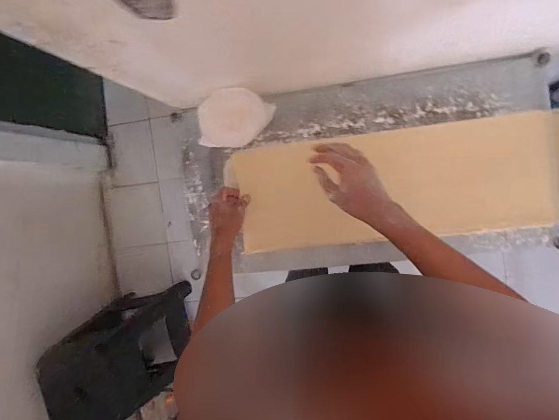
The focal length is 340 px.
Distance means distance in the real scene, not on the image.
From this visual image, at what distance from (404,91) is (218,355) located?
2.074 ft

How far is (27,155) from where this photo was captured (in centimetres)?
136.0

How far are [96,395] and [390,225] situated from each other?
131.5cm

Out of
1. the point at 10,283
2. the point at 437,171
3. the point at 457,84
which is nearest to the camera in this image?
the point at 457,84

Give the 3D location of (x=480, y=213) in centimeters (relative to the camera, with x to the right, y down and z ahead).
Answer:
(46.1, 0.9, 75.4)

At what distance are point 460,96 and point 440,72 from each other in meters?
0.067

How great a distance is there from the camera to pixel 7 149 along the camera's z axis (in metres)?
1.297

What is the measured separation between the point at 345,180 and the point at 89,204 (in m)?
1.477

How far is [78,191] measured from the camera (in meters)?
1.556

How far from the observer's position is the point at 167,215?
1.659 m

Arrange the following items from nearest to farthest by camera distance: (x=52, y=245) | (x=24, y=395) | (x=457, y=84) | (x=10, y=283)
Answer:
(x=457, y=84)
(x=24, y=395)
(x=10, y=283)
(x=52, y=245)

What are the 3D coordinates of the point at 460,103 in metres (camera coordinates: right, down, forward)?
(0.378, -0.221, 0.683)

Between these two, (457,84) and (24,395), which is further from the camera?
(24,395)

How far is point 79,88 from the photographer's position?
1.486 meters

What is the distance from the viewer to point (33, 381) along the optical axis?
1.225m

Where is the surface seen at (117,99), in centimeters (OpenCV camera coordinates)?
(-76.6, -52.7, 162.1)

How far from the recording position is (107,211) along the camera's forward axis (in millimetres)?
1664

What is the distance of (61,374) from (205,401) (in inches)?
38.53

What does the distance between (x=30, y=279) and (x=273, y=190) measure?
3.972 feet

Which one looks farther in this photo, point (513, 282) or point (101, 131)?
point (101, 131)

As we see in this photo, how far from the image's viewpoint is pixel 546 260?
134.8 centimetres

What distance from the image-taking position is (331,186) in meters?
0.530
